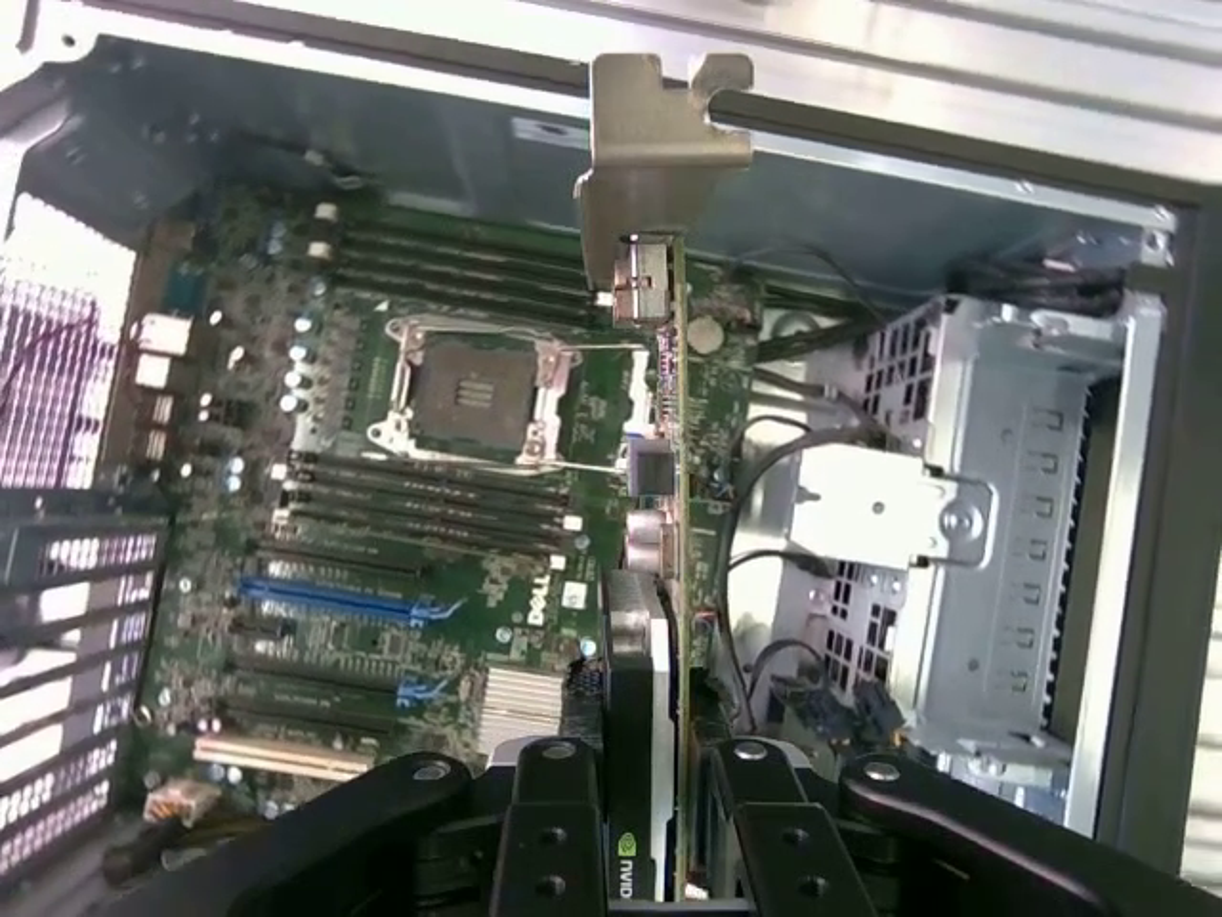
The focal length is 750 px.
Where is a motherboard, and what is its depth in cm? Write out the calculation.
Position in the image: (401, 415)
Opposite edges: (167, 497), (716, 526)
Size in the image = √((716 − 167)² + (526 − 497)²) = 550 px
True size ≈ 28.5 cm
Depth = focal length × true size ÷ size in the image = 750 × 28.5 ÷ 550 = 38.9 cm
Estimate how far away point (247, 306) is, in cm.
39.1
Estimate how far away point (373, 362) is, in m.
0.39
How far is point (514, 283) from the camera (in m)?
0.40
